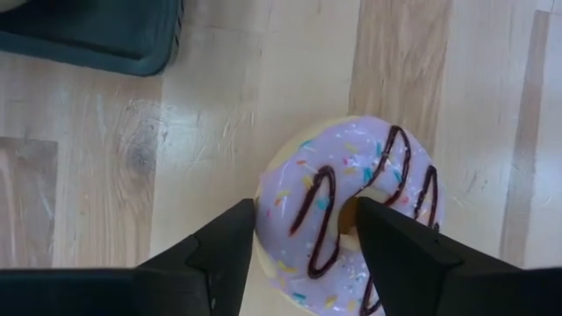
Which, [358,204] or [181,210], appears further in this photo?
[181,210]

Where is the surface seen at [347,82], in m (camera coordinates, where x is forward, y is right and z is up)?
(0.137, 0.031, 0.038)

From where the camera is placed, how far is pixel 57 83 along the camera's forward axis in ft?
0.410

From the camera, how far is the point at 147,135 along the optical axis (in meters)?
0.130

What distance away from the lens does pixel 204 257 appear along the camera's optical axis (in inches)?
2.43

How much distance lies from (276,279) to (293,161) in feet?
0.143

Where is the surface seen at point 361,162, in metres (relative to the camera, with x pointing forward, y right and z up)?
(0.101, 0.028, -0.001)

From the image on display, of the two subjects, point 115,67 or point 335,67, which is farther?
point 335,67

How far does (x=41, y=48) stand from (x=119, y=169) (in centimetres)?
6.3

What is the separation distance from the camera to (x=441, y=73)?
0.142 metres

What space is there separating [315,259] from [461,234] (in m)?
0.095

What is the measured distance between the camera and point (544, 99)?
0.148 meters

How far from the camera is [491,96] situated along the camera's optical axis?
5.71 inches

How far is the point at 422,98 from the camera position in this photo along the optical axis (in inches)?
5.57

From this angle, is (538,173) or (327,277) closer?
(327,277)

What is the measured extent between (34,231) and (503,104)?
0.236 meters

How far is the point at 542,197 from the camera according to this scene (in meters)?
0.152

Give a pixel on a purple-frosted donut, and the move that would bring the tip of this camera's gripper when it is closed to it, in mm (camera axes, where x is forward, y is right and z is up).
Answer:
[307, 175], offset (-10, -1, 14)
